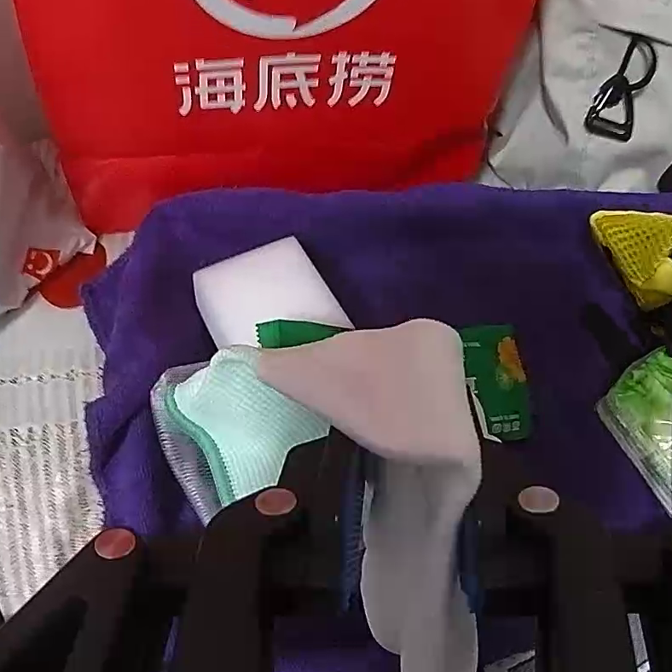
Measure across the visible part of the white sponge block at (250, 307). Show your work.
Real size ≈ 5.3 cm
Opposite edges: (205, 324), (323, 281)
Size in the image = √((323 - 205)² + (324 - 281)²) = 126 px
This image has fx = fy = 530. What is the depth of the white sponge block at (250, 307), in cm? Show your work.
Distance = focal length × real size / size in the image = 530 × 5.3 / 126 = 22.3 cm
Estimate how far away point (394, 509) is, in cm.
10.0
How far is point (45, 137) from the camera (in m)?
0.229
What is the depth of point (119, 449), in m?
0.158
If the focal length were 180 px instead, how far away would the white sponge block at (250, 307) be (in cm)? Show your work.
Distance = focal length × real size / size in the image = 180 × 5.3 / 126 = 7.6 cm
